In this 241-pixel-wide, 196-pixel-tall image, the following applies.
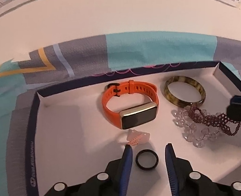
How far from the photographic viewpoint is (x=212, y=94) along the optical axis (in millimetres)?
193

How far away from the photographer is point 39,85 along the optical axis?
9.74 inches

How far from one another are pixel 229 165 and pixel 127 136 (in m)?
0.12

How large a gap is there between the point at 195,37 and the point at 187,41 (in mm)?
24

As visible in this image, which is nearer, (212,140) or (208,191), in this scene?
(208,191)

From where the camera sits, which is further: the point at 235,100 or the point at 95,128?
the point at 95,128

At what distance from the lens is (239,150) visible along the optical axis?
0.412 feet

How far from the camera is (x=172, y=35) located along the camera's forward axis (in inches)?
10.19

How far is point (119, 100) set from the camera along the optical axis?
0.19 meters

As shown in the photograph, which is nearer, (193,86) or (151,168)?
(151,168)

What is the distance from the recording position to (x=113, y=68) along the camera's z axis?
0.883ft

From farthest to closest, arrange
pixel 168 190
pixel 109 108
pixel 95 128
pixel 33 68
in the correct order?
pixel 33 68, pixel 109 108, pixel 95 128, pixel 168 190

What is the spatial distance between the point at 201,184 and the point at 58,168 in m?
0.13

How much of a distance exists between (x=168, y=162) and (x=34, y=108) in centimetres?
15.6

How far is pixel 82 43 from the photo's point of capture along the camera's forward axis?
23.5 centimetres

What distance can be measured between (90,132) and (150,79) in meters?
0.11

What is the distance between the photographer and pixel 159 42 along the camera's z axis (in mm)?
257

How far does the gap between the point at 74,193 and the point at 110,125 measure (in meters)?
0.10

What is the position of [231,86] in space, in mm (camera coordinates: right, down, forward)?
(184, -24, 194)

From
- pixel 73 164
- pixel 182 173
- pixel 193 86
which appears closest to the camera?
pixel 182 173

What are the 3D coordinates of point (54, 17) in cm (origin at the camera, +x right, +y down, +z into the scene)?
(-11.7, -13.5, 20.3)

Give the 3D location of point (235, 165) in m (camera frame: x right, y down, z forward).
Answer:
(0.127, 0.075, 0.114)

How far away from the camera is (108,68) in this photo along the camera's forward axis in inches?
10.59
